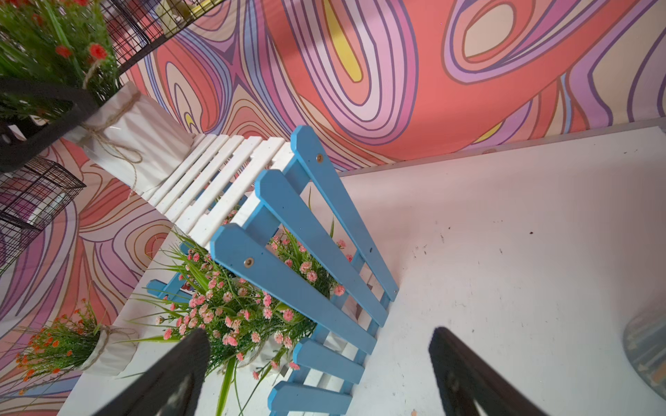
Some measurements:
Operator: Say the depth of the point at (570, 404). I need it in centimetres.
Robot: 22.8 centimetres.
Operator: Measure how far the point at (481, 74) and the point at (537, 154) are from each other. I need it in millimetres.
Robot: Approximately 153 millimetres.
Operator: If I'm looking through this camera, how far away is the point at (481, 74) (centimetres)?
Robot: It's roughly 36.9 centimetres from the lens.
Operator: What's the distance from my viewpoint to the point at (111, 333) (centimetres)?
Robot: That's 52.2 centimetres.
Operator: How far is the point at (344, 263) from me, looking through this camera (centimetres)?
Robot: 22.4 centimetres or so.
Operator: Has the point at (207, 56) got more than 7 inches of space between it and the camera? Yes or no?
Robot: Yes.
